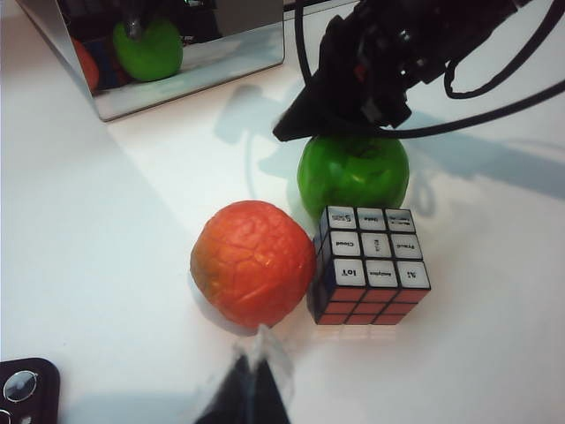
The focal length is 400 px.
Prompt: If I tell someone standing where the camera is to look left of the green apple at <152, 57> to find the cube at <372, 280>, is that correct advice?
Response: no

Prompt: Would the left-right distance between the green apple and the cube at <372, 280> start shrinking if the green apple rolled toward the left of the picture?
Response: no

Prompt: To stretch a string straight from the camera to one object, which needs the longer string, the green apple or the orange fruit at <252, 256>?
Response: the green apple

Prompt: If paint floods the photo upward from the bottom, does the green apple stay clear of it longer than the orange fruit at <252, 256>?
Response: yes

